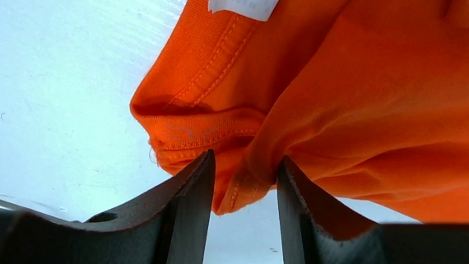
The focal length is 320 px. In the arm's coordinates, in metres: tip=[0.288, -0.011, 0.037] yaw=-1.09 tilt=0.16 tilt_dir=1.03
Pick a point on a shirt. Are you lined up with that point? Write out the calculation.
Shirt: pixel (383, 71)
Where the gripper would land: (245, 160)
Offset right in the picture ≈ 0.054 m
Offset up in the picture ≈ 0.044 m
Picture right, in the arm's axes = (cos(yaw), sin(yaw)) = (cos(-1.09), sin(-1.09)) = (0.462, -0.887)
Picture up, in the arm's axes = (-sin(yaw), cos(yaw)) = (0.887, 0.462)
Move = offset right · picture right + offset up · picture up = 0.054 · (0.462, -0.887) + 0.044 · (0.887, 0.462) = (0.064, -0.028) m
Target = tip + move = (0.288, -0.011) + (0.064, -0.028) = (0.352, -0.039) m
Distance to move = √(0.064² + (-0.028)²) = 0.070 m
Lined up (within 0.02 m)? 0.070 ≥ 0.02, so no
